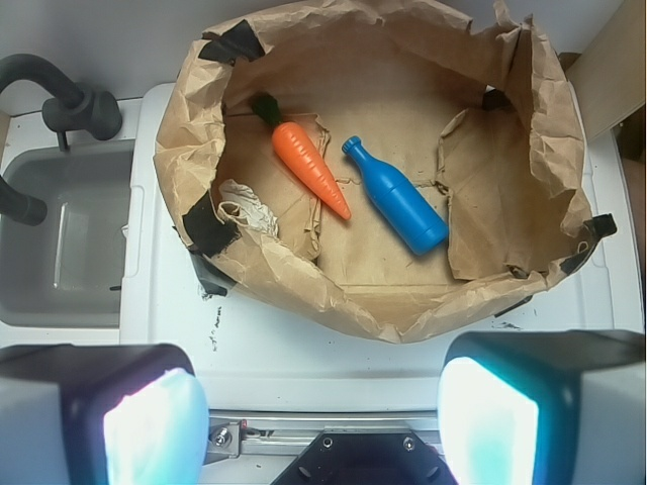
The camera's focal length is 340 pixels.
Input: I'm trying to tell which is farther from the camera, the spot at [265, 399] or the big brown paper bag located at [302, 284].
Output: The spot at [265, 399]
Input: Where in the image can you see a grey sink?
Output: [60, 254]
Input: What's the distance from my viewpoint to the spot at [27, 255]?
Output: Approximately 32.5 centimeters
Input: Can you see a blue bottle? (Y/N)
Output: Y
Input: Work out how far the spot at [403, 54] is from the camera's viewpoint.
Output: Approximately 26.2 centimeters
